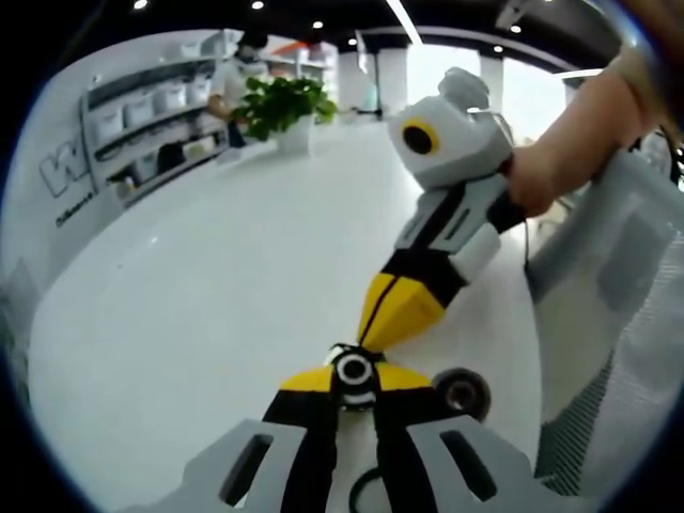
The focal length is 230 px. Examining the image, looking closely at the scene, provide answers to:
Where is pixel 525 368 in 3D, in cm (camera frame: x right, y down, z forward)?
(13.3, 7.9, 12.0)

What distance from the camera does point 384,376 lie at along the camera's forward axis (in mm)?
97

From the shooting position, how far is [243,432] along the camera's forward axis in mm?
50

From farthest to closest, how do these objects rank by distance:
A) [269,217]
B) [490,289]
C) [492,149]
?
1. [269,217]
2. [490,289]
3. [492,149]

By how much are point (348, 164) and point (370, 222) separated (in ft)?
0.991

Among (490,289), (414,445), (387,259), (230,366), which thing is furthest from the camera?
(387,259)

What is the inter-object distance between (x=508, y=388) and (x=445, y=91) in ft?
0.676

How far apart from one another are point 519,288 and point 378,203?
8.97 inches

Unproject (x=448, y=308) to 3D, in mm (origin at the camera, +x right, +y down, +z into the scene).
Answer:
(83, 38, 175)

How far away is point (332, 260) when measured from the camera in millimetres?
235

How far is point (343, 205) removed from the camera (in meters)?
0.333

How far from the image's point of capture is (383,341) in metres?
0.123

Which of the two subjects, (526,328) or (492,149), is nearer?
(492,149)

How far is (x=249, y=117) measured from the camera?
589 millimetres

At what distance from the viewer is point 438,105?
108 mm

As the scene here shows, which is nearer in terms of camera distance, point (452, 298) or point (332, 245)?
point (452, 298)

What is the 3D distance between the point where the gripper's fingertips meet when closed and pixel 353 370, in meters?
0.007

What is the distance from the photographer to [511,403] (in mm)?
103

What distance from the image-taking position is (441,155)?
0.423ft

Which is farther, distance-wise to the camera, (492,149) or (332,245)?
(332,245)

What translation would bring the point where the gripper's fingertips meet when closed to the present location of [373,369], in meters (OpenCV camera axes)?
(0.010, 0.001, 0.003)

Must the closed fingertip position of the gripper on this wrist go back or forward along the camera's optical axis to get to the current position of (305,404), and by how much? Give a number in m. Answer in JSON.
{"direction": "back", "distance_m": 0.044}

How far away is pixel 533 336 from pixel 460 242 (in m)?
0.126

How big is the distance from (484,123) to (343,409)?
19.8cm

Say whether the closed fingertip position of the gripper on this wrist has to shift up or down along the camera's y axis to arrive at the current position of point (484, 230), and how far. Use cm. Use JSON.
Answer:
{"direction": "up", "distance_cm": 7.6}

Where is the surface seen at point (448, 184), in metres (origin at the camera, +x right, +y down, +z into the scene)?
(0.074, -0.059, 0.151)

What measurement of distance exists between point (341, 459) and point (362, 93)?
16.883ft
